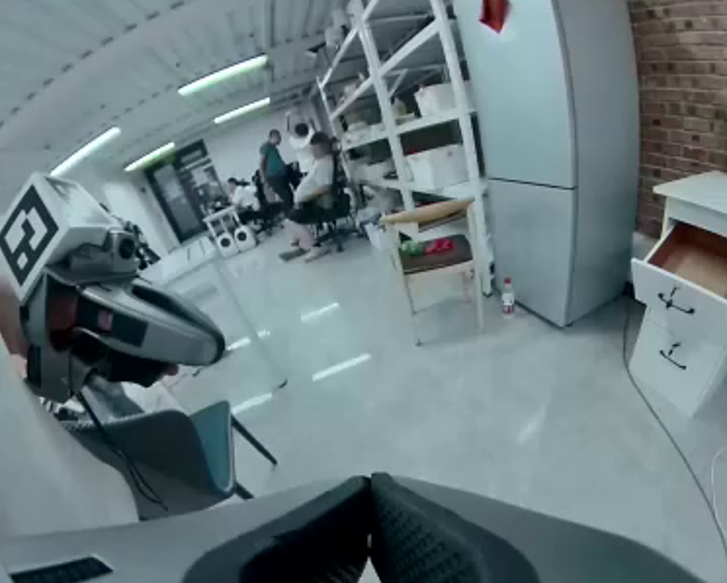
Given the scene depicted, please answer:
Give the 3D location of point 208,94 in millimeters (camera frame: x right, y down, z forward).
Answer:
(-3016, -3920, 4996)

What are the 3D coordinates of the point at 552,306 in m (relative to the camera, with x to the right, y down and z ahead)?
(1.020, 0.062, 1.448)

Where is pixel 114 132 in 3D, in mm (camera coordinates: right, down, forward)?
(-4028, -2706, 3781)

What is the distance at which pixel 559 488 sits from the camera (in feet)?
2.620

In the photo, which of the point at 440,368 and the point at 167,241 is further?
the point at 167,241

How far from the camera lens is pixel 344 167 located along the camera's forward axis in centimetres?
455.8

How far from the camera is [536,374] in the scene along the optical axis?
1274mm

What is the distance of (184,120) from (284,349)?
617.2 centimetres

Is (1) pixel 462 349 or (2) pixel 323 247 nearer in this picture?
(1) pixel 462 349

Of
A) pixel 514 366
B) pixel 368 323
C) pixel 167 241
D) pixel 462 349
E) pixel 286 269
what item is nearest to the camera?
pixel 514 366

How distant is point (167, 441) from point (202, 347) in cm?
57.6

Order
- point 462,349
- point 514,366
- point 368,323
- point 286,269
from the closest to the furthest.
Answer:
point 514,366 < point 462,349 < point 368,323 < point 286,269

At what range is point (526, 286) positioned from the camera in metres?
1.612

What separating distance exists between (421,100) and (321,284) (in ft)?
5.948

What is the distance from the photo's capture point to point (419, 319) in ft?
6.353

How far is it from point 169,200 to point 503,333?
22.724 feet

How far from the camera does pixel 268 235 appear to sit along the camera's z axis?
18.994ft

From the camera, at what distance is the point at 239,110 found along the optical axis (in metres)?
5.672

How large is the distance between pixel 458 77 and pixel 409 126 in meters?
0.743

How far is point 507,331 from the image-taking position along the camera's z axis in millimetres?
1602

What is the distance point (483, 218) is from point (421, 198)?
142.5 centimetres

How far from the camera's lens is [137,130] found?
15.920 feet

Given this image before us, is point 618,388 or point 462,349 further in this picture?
point 462,349
